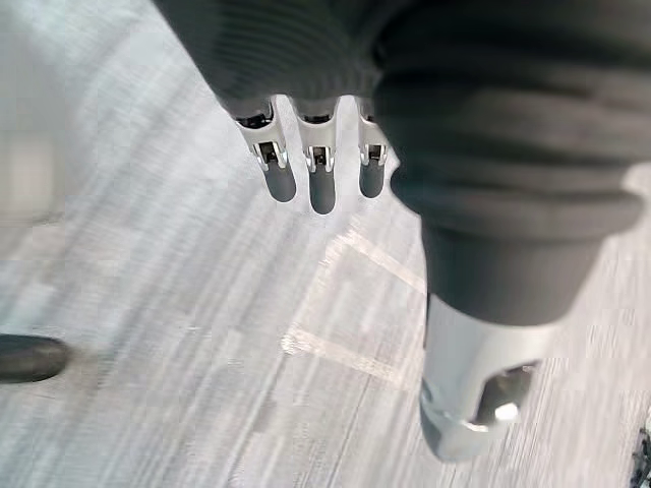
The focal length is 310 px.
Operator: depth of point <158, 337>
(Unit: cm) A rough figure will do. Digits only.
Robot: 52
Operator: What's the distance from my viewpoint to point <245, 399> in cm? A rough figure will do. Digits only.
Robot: 61
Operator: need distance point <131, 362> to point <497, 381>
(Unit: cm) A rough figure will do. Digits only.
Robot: 59
